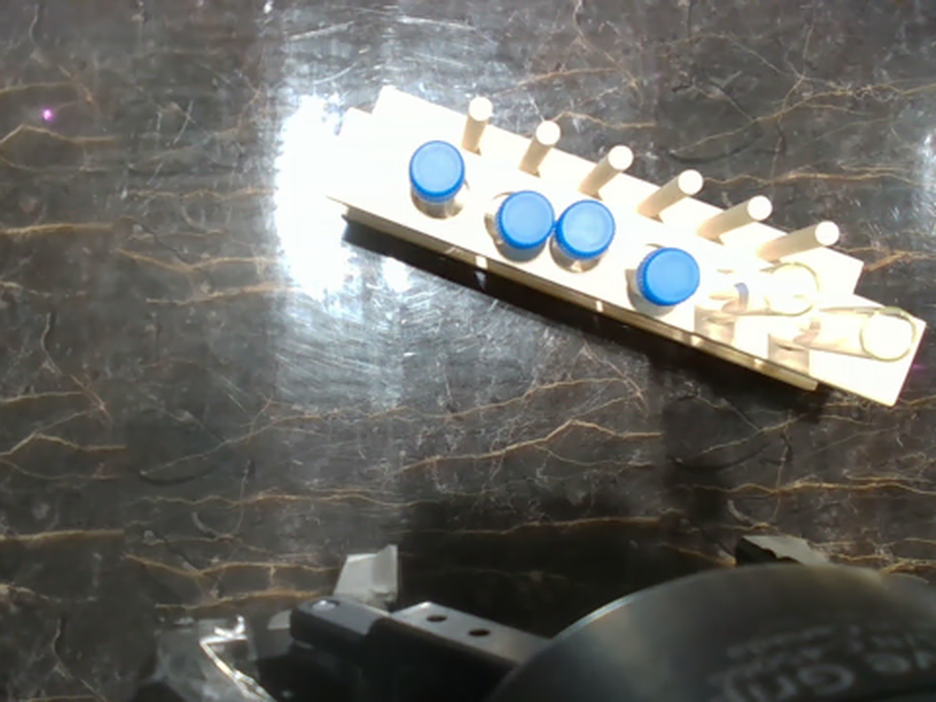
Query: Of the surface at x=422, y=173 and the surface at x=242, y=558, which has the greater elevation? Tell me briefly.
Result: It's the surface at x=422, y=173.
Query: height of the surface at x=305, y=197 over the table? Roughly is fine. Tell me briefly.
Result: It's 0 mm up.
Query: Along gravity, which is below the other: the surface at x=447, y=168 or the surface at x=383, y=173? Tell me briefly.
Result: The surface at x=383, y=173 is lower.
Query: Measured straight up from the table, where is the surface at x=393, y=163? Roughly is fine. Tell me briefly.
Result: It's 84 mm up.
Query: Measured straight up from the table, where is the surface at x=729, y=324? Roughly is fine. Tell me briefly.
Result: Its height is 88 mm.
